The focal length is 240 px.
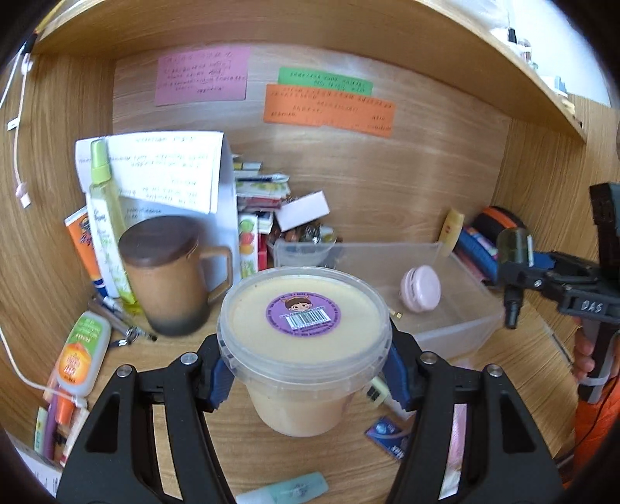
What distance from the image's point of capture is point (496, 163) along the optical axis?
399mm

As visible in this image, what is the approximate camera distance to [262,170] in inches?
13.95

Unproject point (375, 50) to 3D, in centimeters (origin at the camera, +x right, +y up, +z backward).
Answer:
(9.3, 28.2, -23.8)

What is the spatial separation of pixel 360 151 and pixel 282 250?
21.3 cm

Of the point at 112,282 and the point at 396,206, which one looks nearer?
the point at 112,282

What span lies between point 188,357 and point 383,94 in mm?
409

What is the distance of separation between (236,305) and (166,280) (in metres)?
0.15

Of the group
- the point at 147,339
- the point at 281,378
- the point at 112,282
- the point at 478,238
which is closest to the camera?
the point at 281,378

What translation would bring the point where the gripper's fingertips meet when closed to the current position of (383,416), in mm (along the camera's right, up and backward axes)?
(70, -123, -48)

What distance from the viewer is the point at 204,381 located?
0.07 m

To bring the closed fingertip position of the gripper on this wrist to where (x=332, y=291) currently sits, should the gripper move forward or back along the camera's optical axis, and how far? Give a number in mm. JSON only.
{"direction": "back", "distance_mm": 30}

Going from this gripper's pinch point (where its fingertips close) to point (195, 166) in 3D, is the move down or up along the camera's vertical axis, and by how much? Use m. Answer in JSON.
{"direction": "up", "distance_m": 0.105}

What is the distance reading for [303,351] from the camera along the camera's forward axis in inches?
2.81

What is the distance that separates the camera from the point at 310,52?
0.26m

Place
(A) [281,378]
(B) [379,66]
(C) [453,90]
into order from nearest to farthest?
(A) [281,378]
(B) [379,66]
(C) [453,90]

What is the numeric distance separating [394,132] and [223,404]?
445 millimetres

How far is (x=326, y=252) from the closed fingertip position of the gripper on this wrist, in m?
0.18

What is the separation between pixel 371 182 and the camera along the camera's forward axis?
39.4 centimetres

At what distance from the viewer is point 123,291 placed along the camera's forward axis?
0.23m

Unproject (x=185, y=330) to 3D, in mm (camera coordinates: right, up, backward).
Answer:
(-141, -91, -232)

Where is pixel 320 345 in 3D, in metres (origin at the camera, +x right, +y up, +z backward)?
(0.004, -0.031, -0.074)

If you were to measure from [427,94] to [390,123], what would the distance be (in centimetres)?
9.9

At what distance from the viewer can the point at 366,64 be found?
0.28 m

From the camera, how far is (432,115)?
1.105 ft

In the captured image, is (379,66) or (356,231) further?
(356,231)

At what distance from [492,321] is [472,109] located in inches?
15.87
